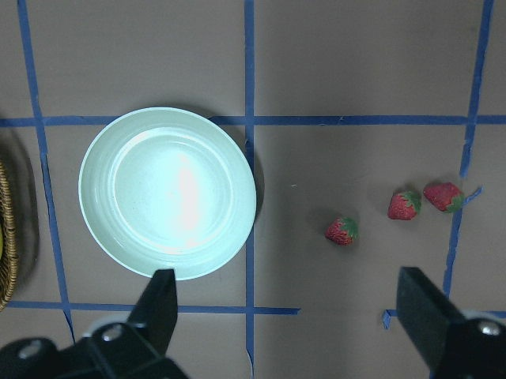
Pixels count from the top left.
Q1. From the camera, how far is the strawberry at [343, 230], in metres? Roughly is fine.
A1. Roughly 0.41 metres.

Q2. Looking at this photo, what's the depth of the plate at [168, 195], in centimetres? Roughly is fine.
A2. Roughly 42 centimetres.

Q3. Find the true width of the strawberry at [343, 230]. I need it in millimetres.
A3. Roughly 29 millimetres.

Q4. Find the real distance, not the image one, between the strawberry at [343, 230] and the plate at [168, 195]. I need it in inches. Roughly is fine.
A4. Roughly 8 inches.

